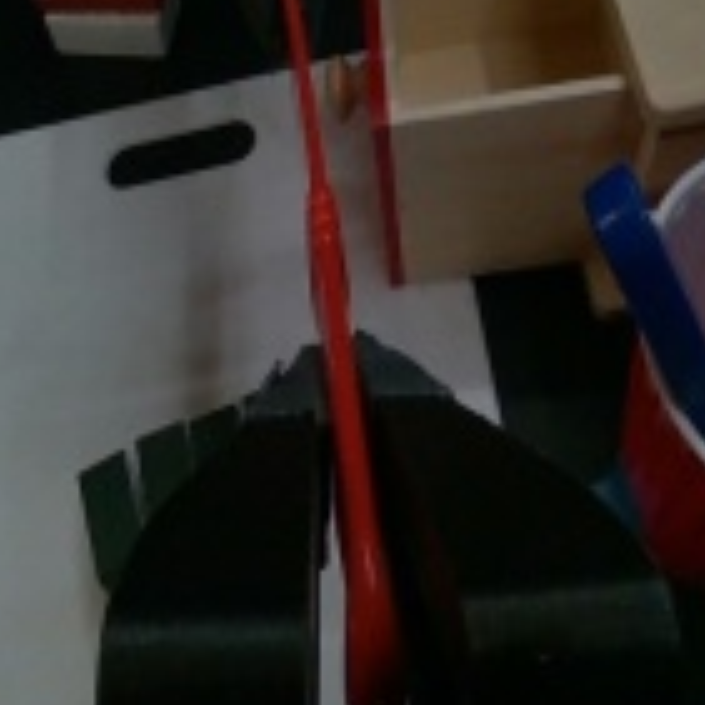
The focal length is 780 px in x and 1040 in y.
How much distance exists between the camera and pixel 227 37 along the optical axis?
439 millimetres

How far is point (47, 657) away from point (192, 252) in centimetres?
15.4

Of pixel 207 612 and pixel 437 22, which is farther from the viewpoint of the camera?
pixel 437 22

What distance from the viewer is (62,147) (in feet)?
1.37

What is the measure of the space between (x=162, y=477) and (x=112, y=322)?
0.307 ft

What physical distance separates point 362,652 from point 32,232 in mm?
354

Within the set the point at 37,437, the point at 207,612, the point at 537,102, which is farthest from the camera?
the point at 37,437

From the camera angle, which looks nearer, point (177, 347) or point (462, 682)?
point (462, 682)

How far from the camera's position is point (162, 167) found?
40.6 cm

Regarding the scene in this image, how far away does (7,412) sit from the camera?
36.3 centimetres

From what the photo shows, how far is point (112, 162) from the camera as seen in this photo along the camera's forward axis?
409 millimetres

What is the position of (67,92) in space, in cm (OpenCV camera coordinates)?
(-16.3, -11.1, 43.2)

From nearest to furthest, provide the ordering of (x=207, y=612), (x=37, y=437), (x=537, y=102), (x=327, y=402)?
(x=207, y=612) < (x=327, y=402) < (x=537, y=102) < (x=37, y=437)

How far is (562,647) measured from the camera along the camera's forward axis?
7.4 cm

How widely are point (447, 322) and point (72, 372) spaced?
7.02 inches

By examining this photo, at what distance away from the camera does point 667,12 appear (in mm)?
271

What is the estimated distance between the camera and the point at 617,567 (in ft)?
0.26

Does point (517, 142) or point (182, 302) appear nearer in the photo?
point (517, 142)

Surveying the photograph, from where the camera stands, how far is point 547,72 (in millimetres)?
395

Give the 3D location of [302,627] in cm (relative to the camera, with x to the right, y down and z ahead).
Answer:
(-0.5, 1.9, 7.3)

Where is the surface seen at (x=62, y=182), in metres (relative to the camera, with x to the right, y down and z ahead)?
(-0.156, -0.068, 0.408)

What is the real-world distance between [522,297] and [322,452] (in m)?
0.27

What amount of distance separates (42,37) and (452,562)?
0.45 metres
